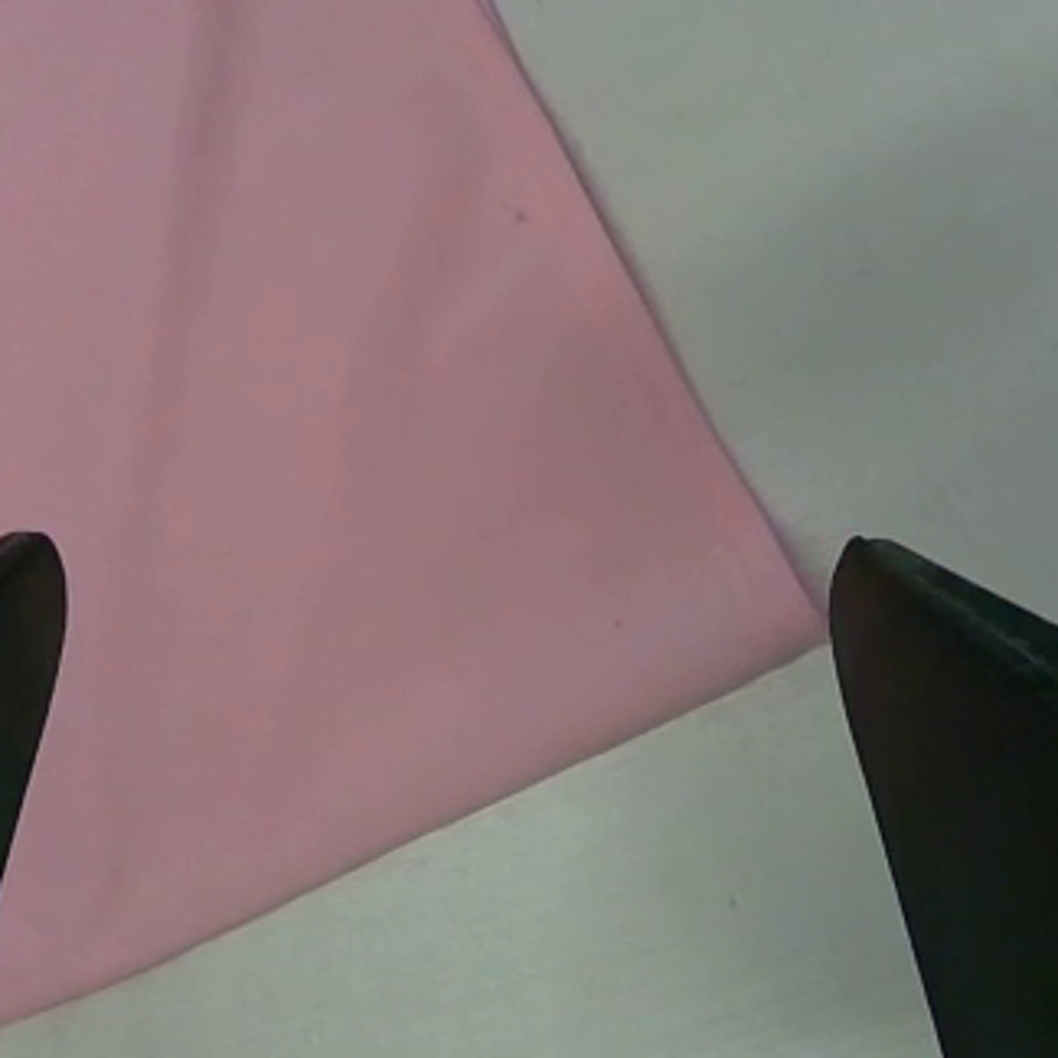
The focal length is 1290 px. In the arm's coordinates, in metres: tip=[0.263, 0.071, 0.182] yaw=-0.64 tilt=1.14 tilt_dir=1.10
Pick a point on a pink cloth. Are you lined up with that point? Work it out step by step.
Pink cloth: at (50, 151)
Where the gripper would land if it went straight down: (687, 627)
Offset right in the picture: about -0.200 m
Offset up in the picture: about 0.155 m
Picture right, in the arm's axes = (cos(yaw), sin(yaw)) = (cos(-0.64), sin(-0.64)) = (0.802, -0.597)
Picture up, in the arm's axes = (-sin(yaw), cos(yaw)) = (0.597, 0.802)
Move = offset right * picture right + offset up * picture up = -0.200 * (0.802, -0.597) + 0.155 * (0.597, 0.802) = (-0.068, 0.244) m
New position = tip + move = (0.263, 0.071) + (-0.068, 0.244) = (0.195, 0.315) m
Length of the move = sqrt((-0.068)^2 + 0.244^2) = 0.253 m
Lined up (within 0.02 m)? 0.253 >= 0.02, so no
